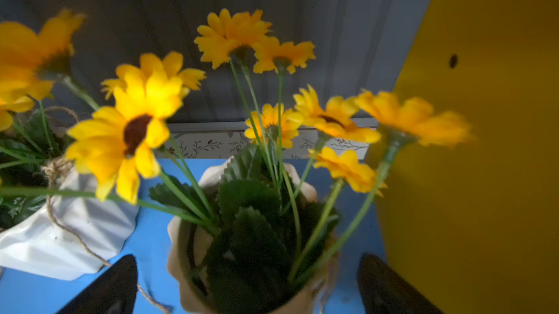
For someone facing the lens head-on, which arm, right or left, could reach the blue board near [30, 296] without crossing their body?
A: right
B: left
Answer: A
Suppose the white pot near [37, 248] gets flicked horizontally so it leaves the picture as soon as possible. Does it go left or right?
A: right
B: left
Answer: B
